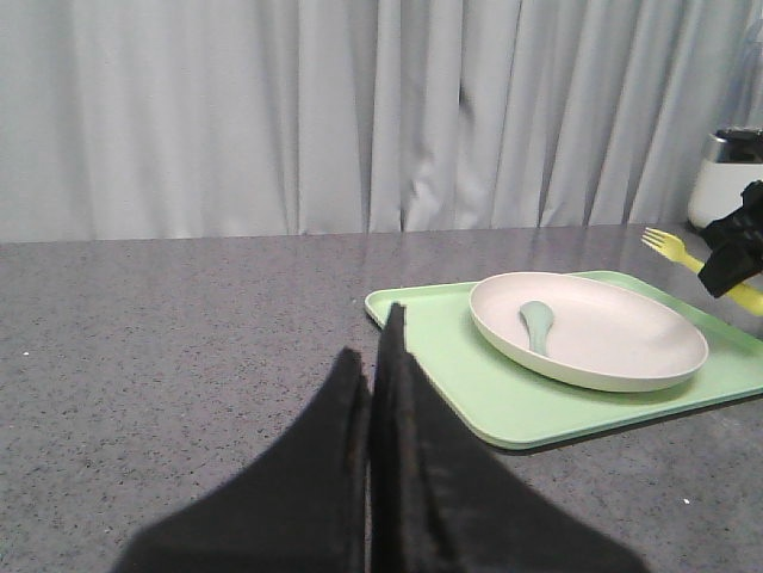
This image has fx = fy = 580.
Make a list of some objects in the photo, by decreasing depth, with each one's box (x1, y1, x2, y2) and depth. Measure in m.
1. white curtain: [0, 0, 761, 241]; 0.718 m
2. green spoon: [520, 301, 554, 356]; 0.606 m
3. green tray: [366, 271, 763, 450]; 0.478 m

